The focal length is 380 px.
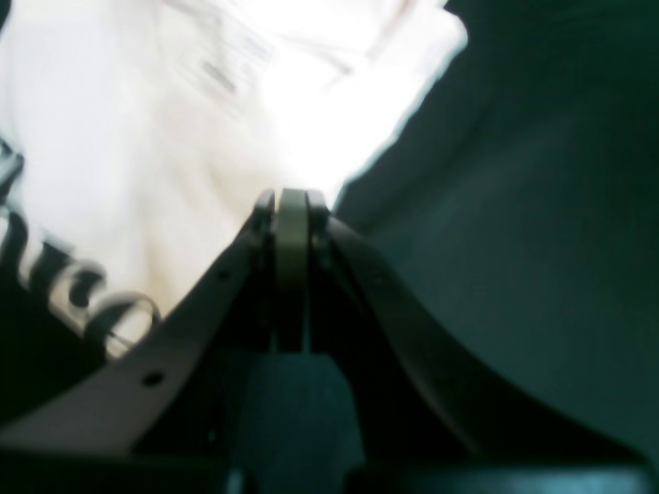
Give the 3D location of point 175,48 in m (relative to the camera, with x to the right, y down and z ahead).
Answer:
(-0.084, -0.108, 0.197)

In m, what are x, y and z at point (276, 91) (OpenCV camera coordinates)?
(-0.028, -0.082, 0.197)

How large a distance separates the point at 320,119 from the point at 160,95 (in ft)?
0.290

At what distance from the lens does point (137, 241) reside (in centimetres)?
20.0

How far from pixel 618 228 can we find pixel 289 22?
0.646 feet

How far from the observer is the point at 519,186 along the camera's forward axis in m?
0.200

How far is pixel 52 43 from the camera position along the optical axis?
19.8 cm

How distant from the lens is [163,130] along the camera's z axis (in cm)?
19.8

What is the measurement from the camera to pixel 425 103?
19.7cm

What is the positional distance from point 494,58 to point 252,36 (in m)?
0.125

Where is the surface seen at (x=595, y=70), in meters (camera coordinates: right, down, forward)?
(0.131, -0.088, 0.196)

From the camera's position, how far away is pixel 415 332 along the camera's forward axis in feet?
0.225

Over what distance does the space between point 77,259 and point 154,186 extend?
6.1 cm

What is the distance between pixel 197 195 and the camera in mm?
199

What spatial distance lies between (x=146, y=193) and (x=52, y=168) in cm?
5.8

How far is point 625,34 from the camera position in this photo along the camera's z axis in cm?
19.5

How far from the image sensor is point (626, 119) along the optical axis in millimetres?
196

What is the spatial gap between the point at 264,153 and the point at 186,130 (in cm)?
4.5
